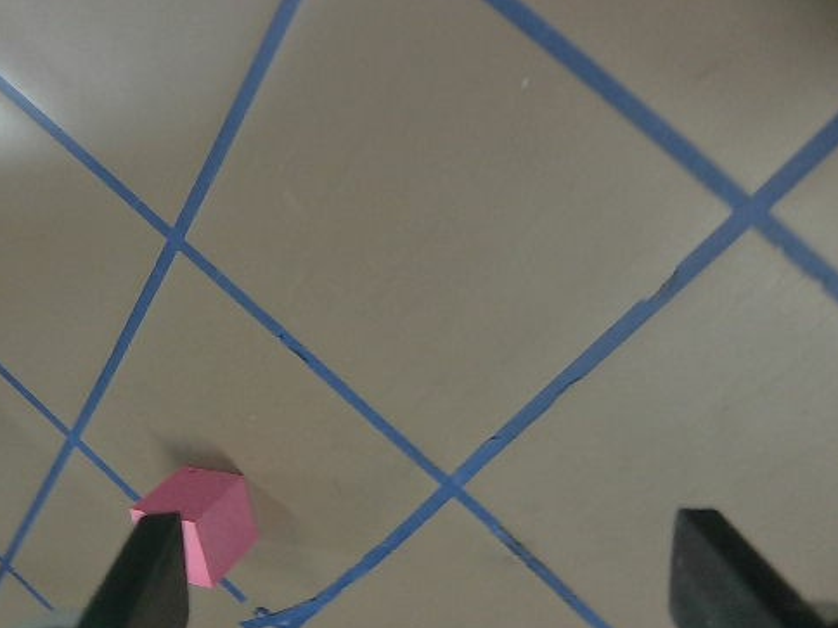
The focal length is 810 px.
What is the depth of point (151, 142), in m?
0.49
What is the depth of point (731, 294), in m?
0.38
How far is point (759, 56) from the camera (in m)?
0.33
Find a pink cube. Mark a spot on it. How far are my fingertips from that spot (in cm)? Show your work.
Where the fingertips would meet: pixel (427, 523), depth ≈ 15.9 cm
Pink cube: pixel (210, 499), depth ≈ 55.3 cm
Ahead = object depth - fingertip depth = 55.3 - 15.9 = 39.4 cm
Right of the fingertips ≈ -12.0 cm
Down from the fingertips ≈ 7.9 cm
Total distance = √(ahead² + right² + down²) = √(39.4² + (-12.0)² + 7.9²) = 41.9 cm
